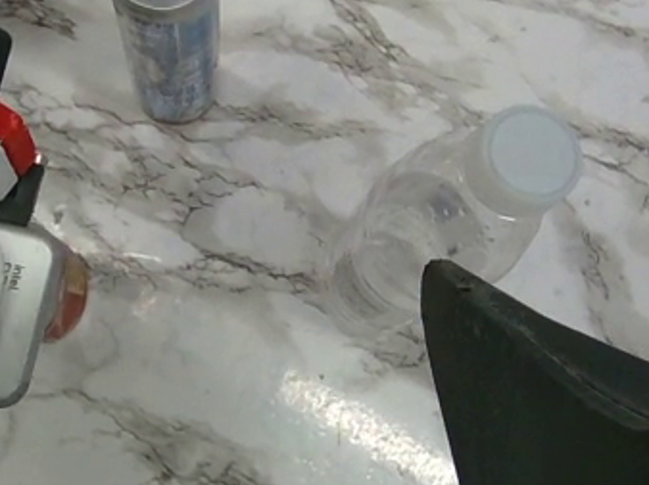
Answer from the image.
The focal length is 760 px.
**Question:** Find the distance between the surface at (379, 4) and the silver-blue soda can @ (166, 23).
**Answer:** about 200 mm

**Question:** Compared with the silver-blue soda can @ (166, 23), is the whitish cap @ (523, 158) farther from the camera? (Y/N)
**Answer:** N

**Question:** What is the range offset of the surface at (379, 4) behind the surface at (575, 163)?
**Answer:** about 258 mm

**Question:** What's the distance from my viewpoint to the surface at (315, 369)?
**Answer:** about 433 mm

**Question:** what depth is the surface at (479, 98) at
**Answer:** about 485 mm

**Question:** I'd like the distance from the camera to the surface at (219, 171).
**Answer:** about 451 mm

**Question:** Give the depth of the surface at (306, 221) relative to the camera.
**Answer:** about 451 mm

